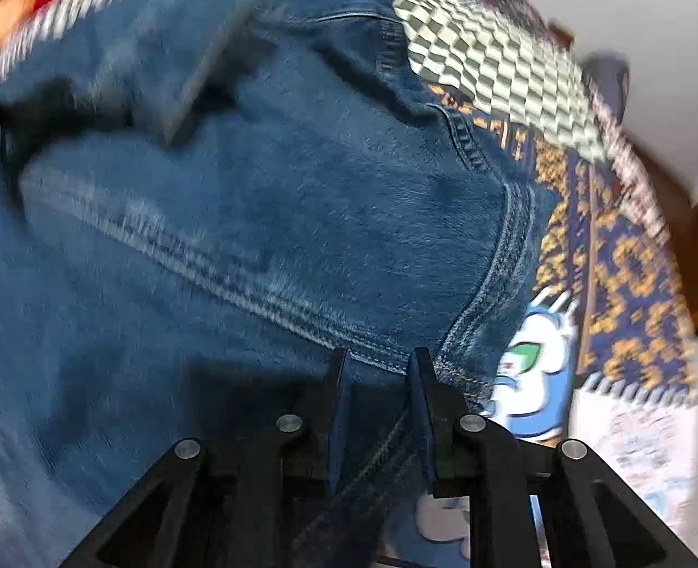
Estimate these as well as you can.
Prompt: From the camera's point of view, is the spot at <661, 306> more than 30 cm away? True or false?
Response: false

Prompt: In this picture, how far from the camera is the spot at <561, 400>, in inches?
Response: ~5.2 in

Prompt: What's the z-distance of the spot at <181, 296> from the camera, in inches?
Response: ~4.1 in

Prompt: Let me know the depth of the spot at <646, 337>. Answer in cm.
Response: ~14.6 cm

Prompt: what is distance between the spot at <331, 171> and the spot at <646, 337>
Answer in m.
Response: ~0.206 m

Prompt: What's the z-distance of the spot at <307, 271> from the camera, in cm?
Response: ~11.6 cm

